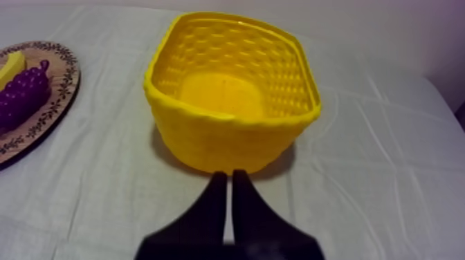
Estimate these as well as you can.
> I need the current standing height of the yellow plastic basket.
11 centimeters.
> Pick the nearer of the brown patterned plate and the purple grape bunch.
The purple grape bunch.
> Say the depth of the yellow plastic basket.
41 centimeters.
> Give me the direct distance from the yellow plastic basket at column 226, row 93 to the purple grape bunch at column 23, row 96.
30 centimeters.
